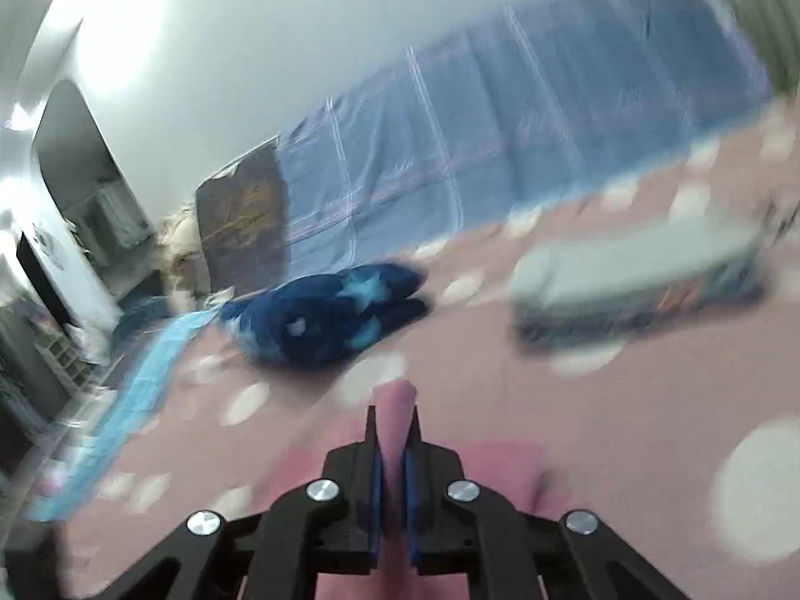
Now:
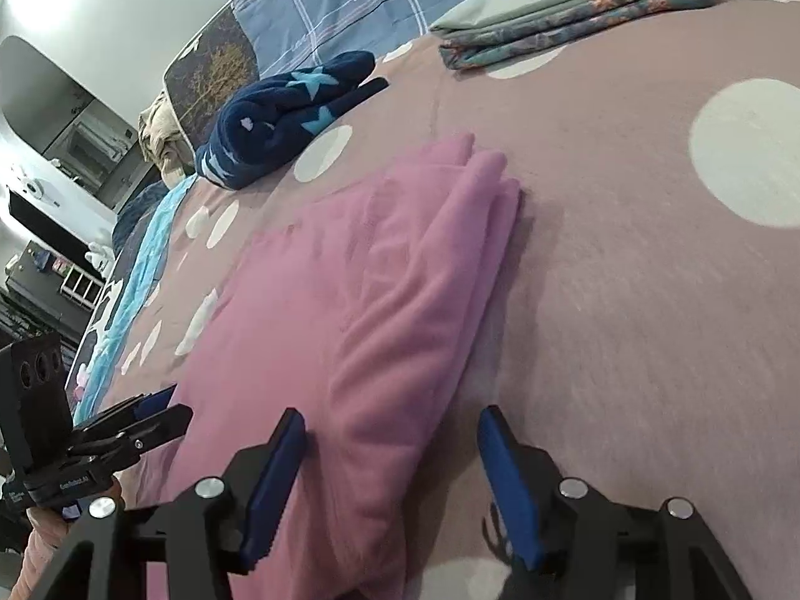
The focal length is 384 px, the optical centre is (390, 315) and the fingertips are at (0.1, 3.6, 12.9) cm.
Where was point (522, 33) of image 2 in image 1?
[588, 324]
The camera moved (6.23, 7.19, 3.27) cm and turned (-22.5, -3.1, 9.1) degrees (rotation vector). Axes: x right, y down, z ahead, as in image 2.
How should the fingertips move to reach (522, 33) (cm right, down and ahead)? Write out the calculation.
Match in image 1: (588, 324)
Lens distortion: too large to triangulate
Depth ≈ 19.0 cm
Right of the camera ≈ 8.6 cm
Down from the camera ≈ -18.5 cm
From the fingertips = (right, down, depth) − fingertips = (8.6, -18.5, 19.0) − (0.1, 3.6, 12.9) = (8.5, -22.1, 6.1) cm
Would the fingertips close on that exact spot? no
